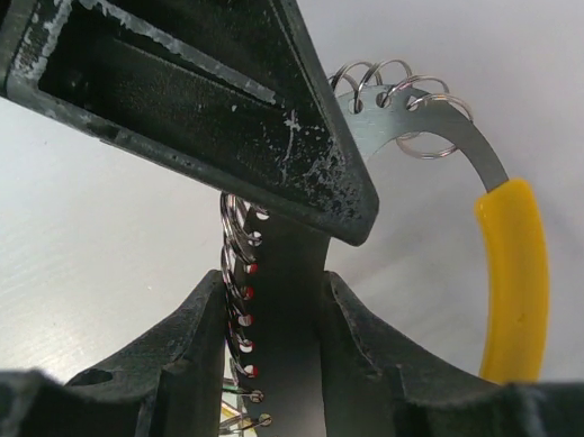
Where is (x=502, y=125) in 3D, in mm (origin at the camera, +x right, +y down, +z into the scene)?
(119, -53, 277)

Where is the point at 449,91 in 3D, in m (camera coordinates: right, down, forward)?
(0.091, -0.074, 0.284)

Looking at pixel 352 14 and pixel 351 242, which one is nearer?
pixel 351 242

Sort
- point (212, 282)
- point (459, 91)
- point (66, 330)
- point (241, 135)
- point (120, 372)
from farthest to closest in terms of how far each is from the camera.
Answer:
point (459, 91), point (66, 330), point (212, 282), point (241, 135), point (120, 372)

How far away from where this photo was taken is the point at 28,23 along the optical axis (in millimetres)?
89

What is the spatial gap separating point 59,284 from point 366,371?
217 mm

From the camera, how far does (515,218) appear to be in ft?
0.458

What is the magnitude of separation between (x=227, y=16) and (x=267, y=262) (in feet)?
0.199

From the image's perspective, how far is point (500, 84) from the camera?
0.286m

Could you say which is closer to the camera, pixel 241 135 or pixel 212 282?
pixel 241 135

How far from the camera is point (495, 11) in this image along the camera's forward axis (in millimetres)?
303

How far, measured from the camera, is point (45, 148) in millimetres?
275

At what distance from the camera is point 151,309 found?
245 mm

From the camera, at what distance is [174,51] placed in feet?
0.336

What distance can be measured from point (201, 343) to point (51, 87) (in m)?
0.059

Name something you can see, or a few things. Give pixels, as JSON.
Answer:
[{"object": "keyring", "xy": [513, 281]}]

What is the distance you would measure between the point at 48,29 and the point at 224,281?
2.82 inches

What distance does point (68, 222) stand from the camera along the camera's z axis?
0.854 feet
